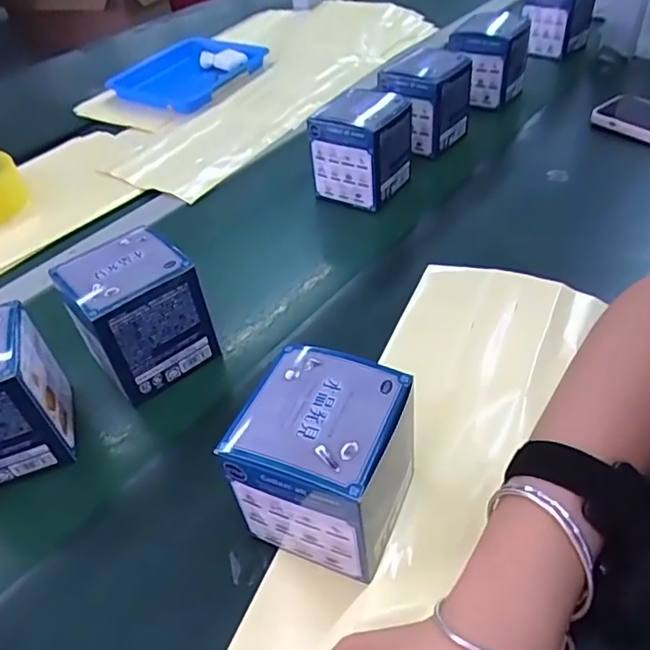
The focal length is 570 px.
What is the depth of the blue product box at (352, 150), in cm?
60.4
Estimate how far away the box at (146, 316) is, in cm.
43.8
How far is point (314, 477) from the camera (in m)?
0.28
